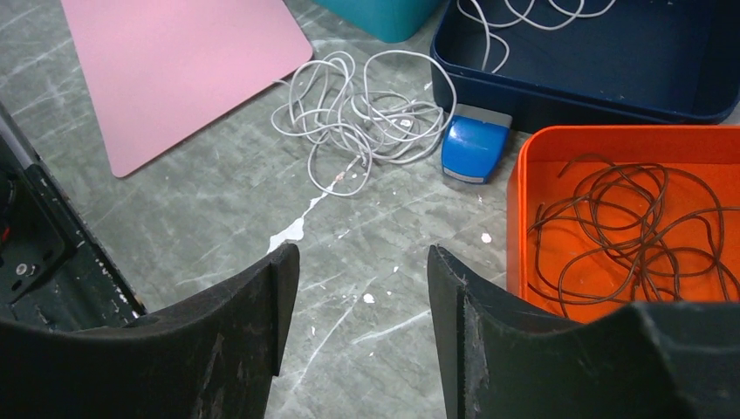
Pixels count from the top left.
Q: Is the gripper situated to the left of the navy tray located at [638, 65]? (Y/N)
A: Y
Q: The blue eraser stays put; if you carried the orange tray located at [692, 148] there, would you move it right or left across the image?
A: left
